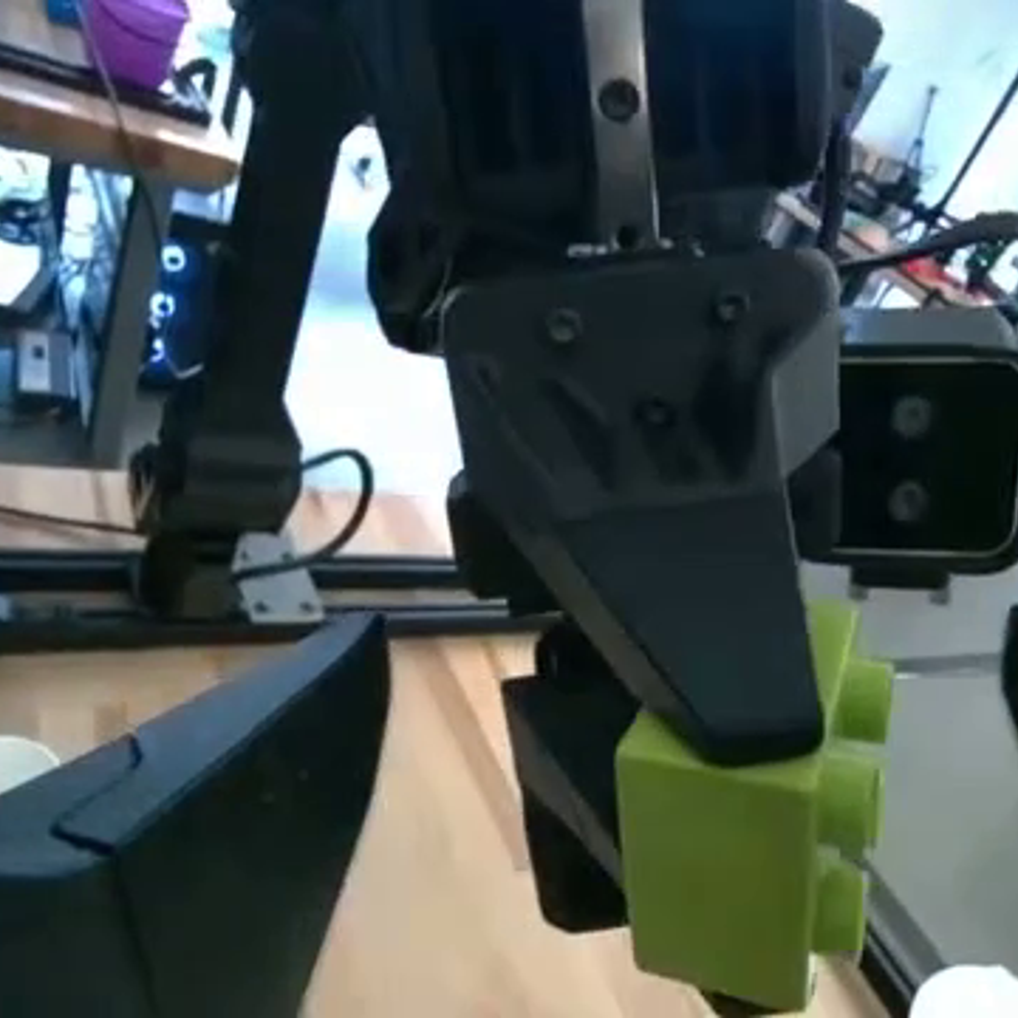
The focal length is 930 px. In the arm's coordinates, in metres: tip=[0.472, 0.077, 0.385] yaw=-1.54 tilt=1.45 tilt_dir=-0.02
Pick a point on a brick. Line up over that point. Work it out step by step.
Brick: pixel (756, 832)
Spot straight below the gripper: (723, 663)
Offset right in the image ~ 0.002 m
Offset up in the image ~ -0.022 m
Image right, in the arm's axes = (cos(yaw), sin(yaw)) = (cos(-1.54), sin(-1.54)) = (0.031, -1.000)
Image up, in the arm's axes = (-sin(yaw), cos(yaw)) = (1.000, 0.031)
Move = offset right * image right + offset up * image up = 0.002 * (0.031, -1.000) + (-0.022) * (1.000, 0.031) = (-0.022, -0.003) m
Goal = tip + move = (0.472, 0.077) + (-0.022, -0.003) = (0.450, 0.074) m
Distance to move = sqrt((-0.022)**2 + (-0.003)**2) = 0.022 m
Lined up to begin with (within 0.02 m)? 0.022 >= 0.02, so no
